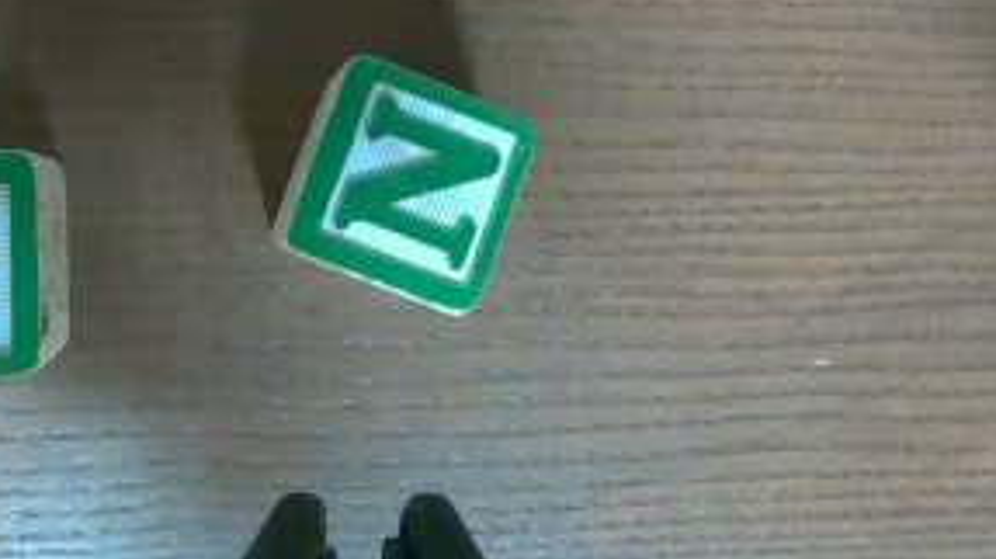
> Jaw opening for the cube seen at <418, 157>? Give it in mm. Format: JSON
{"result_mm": 30}
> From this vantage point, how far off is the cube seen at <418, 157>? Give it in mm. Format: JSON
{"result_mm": 158}
